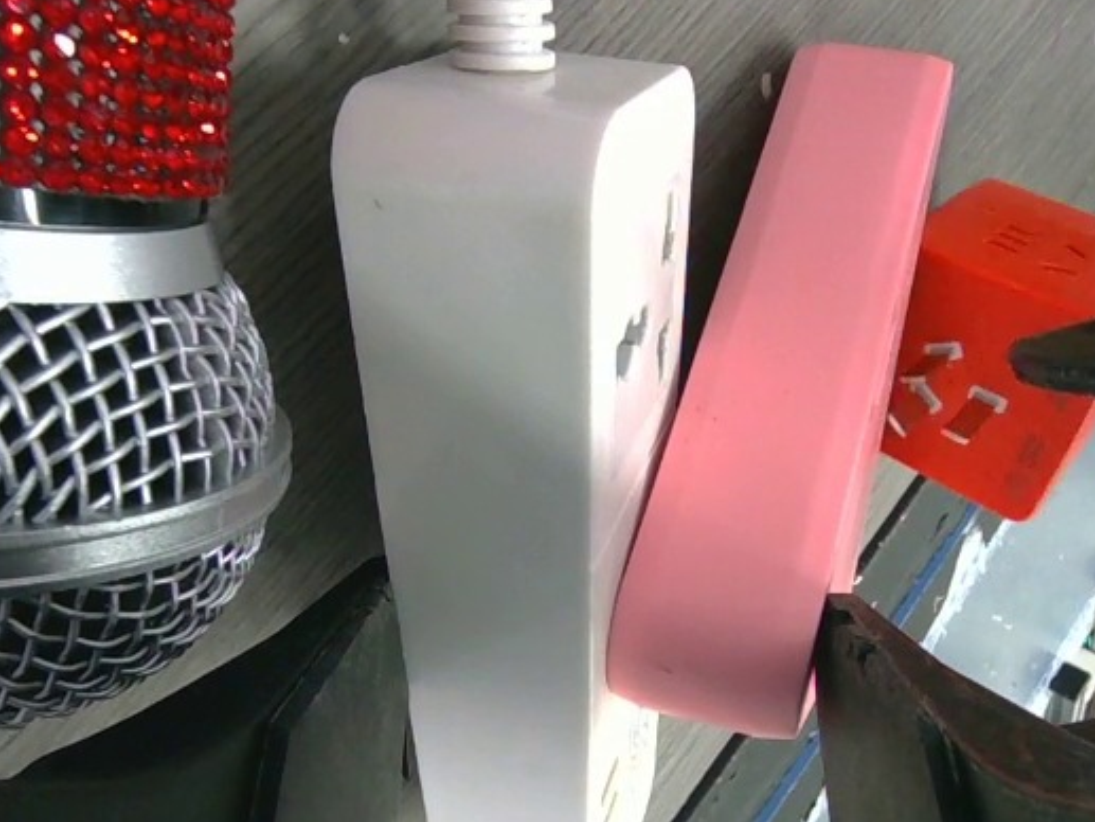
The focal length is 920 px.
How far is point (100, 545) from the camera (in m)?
0.071
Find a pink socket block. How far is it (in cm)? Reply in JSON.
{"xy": [746, 543], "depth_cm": 13.7}
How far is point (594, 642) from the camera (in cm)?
13.0
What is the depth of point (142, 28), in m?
0.070
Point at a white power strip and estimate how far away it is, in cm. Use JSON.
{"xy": [509, 176], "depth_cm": 9.8}
